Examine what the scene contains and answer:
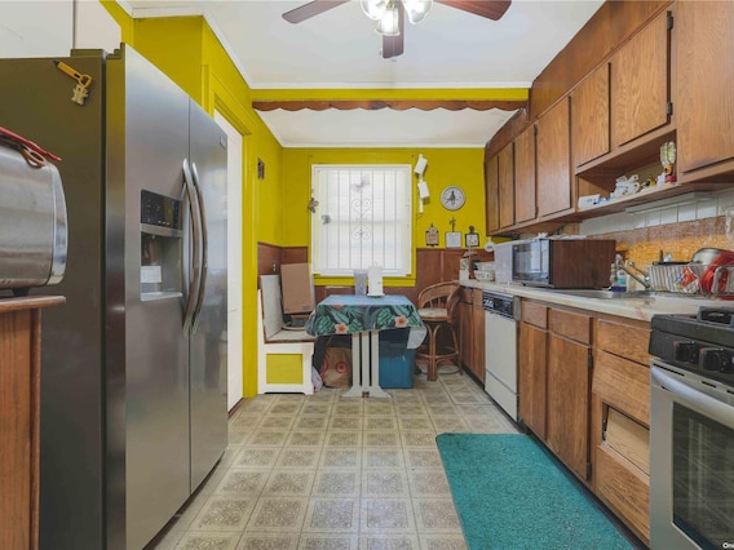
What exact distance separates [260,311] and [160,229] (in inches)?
77.6

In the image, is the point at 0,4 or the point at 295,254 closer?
the point at 0,4

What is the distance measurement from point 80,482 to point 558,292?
2530 millimetres

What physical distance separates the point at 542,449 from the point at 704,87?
2.08m

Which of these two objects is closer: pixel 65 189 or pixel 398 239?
pixel 65 189

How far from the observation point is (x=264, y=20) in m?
2.36

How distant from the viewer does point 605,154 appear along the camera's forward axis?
2309mm

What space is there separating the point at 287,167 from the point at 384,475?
146 inches

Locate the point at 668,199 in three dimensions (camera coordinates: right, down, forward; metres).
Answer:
(1.70, -0.43, 2.15)

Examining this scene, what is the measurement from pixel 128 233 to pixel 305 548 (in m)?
1.41

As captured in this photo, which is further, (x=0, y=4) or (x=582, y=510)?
(x=582, y=510)

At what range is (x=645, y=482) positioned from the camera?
1477mm

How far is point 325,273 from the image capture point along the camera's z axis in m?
4.65

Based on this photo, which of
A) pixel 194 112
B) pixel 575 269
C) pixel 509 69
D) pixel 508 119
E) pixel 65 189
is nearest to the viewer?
pixel 65 189

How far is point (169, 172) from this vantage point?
149 cm

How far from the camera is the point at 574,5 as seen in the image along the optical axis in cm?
230

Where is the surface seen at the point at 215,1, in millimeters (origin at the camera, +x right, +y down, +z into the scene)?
(-917, -1644, 2202)

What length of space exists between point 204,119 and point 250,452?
1949 millimetres

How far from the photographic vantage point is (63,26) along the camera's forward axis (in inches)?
65.1

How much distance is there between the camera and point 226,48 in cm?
264

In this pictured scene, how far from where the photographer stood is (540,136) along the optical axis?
10.3ft

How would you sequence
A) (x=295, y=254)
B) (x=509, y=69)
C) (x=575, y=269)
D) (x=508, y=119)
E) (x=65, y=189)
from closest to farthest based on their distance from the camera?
(x=65, y=189) < (x=575, y=269) < (x=509, y=69) < (x=508, y=119) < (x=295, y=254)

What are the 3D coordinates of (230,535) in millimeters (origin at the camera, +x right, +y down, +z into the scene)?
(-586, 1116, 1570)
